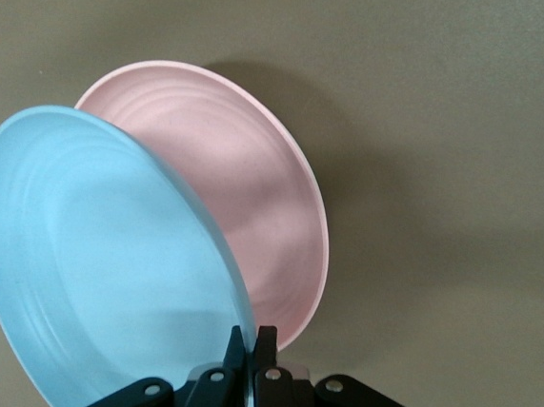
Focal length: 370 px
### the depth at the surface at (x=263, y=151)? Tell me briefly.
21.1 cm or so.

### Are the camera and the surface at (x=168, y=112) separated by more than 16 cm?
Yep.

### How far does the surface at (x=44, y=177) lie from the point of view of this shot? Tell me briefly.
Somewhere near 19.4 cm.

### Taking depth into account, what's the distance between the surface at (x=229, y=212) and the surface at (x=263, y=151)? Tell me briefly.
Looks like 4.5 cm.

### I'd like to know the distance between the surface at (x=110, y=98) and the surface at (x=168, y=112). Tell me briefly.
About 3.6 cm, straight-line.

### Give the depth of the surface at (x=115, y=24) relative to the camera. Tell me briefly.
24.0 cm from the camera.

### Given the surface at (x=229, y=212) and the surface at (x=366, y=389), return the one farther from the camera. Tell me briefly.
That's the surface at (x=229, y=212).

